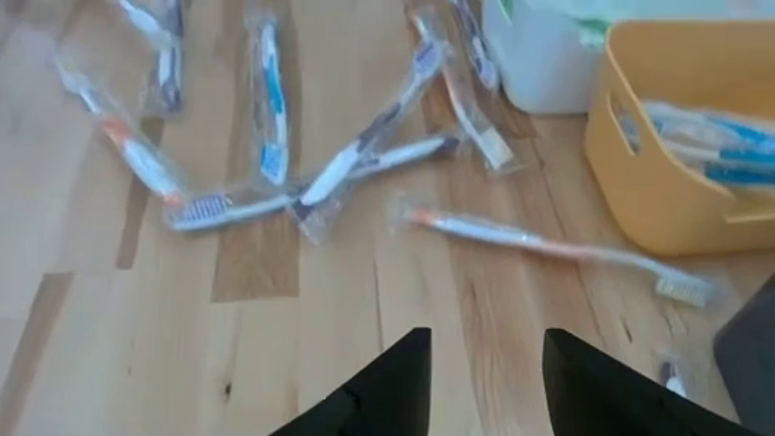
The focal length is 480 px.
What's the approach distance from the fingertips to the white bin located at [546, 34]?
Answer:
About 24.3 centimetres.
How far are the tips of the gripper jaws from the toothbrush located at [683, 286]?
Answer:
The toothbrush located at [683, 286] is 21.0 centimetres away.
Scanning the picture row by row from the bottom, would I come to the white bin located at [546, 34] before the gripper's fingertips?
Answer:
No.
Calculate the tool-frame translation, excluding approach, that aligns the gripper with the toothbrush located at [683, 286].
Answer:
The gripper should go 12.8 centimetres to the right and 5.2 centimetres down.
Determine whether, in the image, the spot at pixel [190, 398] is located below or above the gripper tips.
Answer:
In the image, the spot at pixel [190, 398] is below the gripper tips.
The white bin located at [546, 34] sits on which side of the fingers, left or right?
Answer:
That's right.
